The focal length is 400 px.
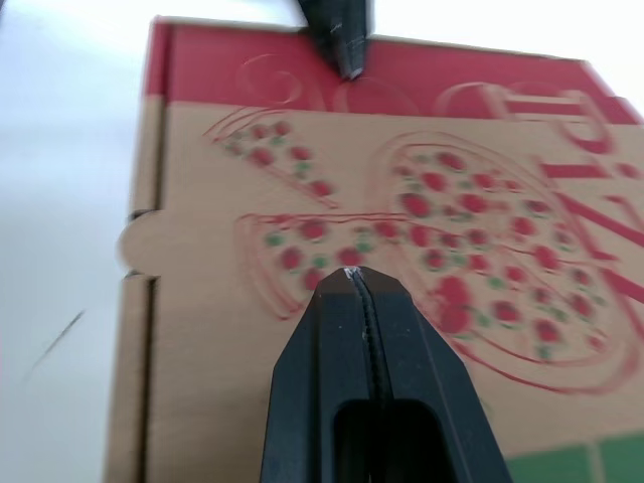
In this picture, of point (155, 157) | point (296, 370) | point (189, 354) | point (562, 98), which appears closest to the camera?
point (296, 370)

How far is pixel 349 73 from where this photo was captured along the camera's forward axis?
15.1 cm

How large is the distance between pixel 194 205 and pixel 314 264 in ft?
0.12

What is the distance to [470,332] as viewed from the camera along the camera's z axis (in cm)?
11.1

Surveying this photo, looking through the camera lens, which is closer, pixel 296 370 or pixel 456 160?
pixel 296 370

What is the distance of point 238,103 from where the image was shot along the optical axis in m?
0.14

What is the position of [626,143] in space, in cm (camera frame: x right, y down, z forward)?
(13.2, -4.4, 17.0)

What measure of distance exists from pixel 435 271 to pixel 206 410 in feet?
0.24

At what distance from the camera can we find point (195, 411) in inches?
3.32

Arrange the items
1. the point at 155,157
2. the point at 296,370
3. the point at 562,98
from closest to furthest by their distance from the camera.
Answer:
the point at 296,370
the point at 155,157
the point at 562,98

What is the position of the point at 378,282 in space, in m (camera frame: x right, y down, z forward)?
(0.011, 0.008, 0.082)

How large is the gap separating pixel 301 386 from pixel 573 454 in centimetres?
7.5

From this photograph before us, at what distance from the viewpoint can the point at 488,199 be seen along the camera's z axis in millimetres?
137

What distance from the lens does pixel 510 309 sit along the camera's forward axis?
4.50 inches

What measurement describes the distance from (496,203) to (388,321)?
0.09 meters

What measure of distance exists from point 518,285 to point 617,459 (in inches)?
1.90

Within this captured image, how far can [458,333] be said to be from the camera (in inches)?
4.58

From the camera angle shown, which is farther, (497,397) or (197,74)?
(197,74)

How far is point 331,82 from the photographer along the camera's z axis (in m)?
0.15

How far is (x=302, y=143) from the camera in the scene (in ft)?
0.43

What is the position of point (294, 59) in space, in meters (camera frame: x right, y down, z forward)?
(-0.012, -0.071, 0.153)

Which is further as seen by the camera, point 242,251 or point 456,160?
point 456,160

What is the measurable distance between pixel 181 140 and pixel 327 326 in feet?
0.28
